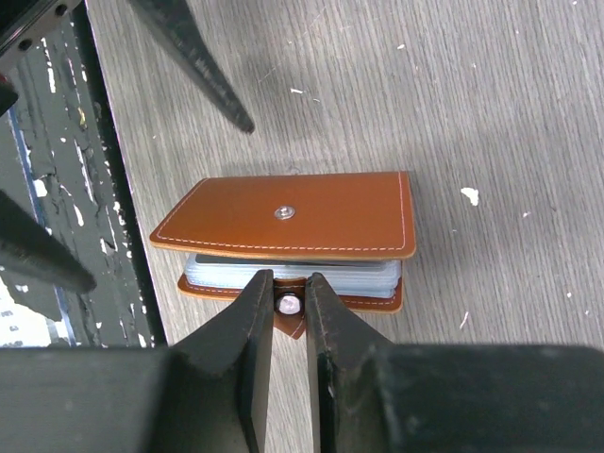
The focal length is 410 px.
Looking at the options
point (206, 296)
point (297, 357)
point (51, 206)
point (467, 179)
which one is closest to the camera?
point (206, 296)

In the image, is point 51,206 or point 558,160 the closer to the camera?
point 558,160

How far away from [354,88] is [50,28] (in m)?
0.139

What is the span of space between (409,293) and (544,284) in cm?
6.5

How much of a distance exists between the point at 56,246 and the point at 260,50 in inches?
5.61

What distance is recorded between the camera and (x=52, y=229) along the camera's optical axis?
26.3cm

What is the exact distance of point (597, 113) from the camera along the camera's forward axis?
0.623ft

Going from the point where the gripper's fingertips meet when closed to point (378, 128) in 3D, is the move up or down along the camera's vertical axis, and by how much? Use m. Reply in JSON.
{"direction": "up", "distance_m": 0.071}

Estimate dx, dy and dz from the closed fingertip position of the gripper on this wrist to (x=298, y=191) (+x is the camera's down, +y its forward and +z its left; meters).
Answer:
(-0.036, 0.037, -0.004)

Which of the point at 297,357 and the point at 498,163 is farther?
the point at 297,357

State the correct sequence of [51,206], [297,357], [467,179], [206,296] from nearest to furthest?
[206,296] < [467,179] < [297,357] < [51,206]

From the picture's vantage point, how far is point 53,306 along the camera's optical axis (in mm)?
266

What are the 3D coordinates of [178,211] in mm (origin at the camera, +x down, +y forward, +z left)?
(-6, 178, 54)

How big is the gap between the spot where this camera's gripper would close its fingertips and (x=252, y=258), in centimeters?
2.6

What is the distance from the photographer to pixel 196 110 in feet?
0.769

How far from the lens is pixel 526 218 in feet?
0.659

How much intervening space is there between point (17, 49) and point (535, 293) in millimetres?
255

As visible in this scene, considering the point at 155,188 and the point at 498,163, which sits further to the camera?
the point at 155,188

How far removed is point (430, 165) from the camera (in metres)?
0.209

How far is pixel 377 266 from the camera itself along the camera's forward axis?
0.165 m

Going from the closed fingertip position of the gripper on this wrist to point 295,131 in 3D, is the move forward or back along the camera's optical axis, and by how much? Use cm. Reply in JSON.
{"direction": "forward", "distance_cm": 7.4}

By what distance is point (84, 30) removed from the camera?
24.7 cm

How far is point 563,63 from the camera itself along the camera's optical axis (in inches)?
7.52

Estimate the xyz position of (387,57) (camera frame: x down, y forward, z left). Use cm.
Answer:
(-8.6, 20.8, -4.3)

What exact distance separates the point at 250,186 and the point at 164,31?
0.078 meters

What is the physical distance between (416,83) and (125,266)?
20.1 cm

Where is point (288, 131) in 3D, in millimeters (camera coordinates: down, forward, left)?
(-52, 224, 7)
